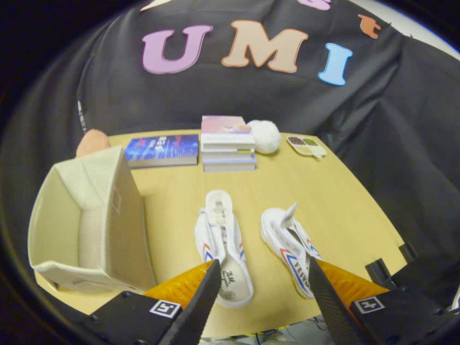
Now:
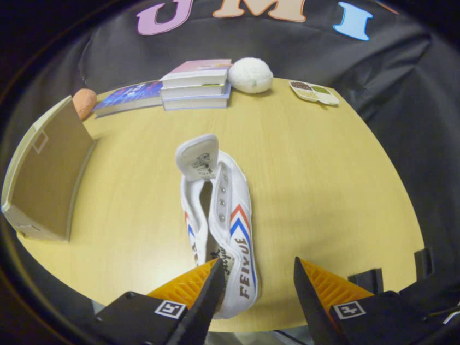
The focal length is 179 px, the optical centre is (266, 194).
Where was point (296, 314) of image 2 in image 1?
hidden
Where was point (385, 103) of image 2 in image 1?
[354, 140]
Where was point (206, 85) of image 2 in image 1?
[240, 151]
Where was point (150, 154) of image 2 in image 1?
hidden
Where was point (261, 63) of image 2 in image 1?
[273, 126]
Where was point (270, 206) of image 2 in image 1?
[315, 238]
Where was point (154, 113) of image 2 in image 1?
[193, 172]
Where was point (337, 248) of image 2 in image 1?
[356, 254]
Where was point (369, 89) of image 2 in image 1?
[343, 131]
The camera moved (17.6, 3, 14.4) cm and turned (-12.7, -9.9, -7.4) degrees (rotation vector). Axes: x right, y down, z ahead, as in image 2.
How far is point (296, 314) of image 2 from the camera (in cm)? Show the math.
Same point in image 1: hidden, so can't triangulate
Estimated depth ≈ 18.6 cm
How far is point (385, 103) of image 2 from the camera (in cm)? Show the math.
Same point in image 1: (354, 140)
Lens distortion: too large to triangulate
Estimated depth ≈ 66.5 cm
